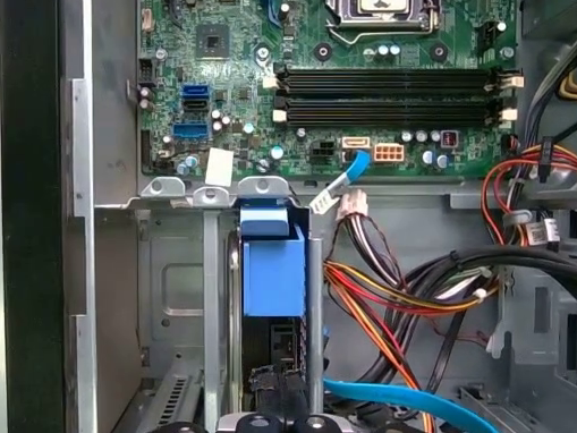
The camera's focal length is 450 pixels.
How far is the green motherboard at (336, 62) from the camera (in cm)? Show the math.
Actual span ≈ 24.3 cm
Opposite edges: (139, 62), (516, 62)
Span in pixels = 516 − 139 = 377 px
Depth = focal length × actual span ÷ span in pixels = 450 × 24.3 ÷ 377 = 29.0 cm
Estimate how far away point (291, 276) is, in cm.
15.6
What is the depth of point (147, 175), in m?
0.297
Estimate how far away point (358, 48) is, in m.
0.290
